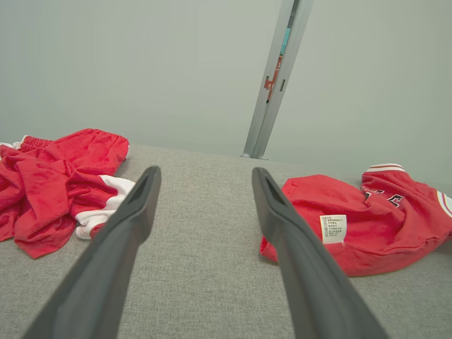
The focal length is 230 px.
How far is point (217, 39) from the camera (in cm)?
63.2
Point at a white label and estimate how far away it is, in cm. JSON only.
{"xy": [334, 222], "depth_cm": 23.6}
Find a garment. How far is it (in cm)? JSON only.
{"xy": [405, 217], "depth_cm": 28.0}
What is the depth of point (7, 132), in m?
0.749
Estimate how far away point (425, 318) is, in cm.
21.2
